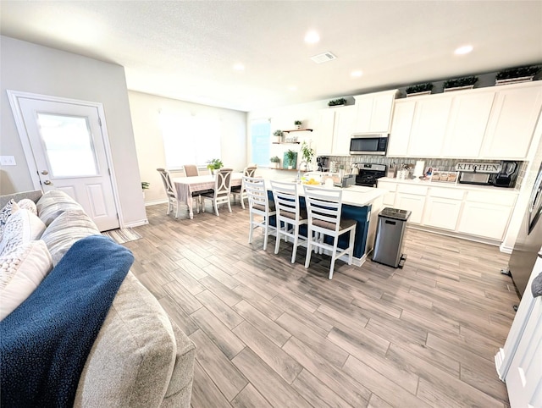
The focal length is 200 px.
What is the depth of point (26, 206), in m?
1.792
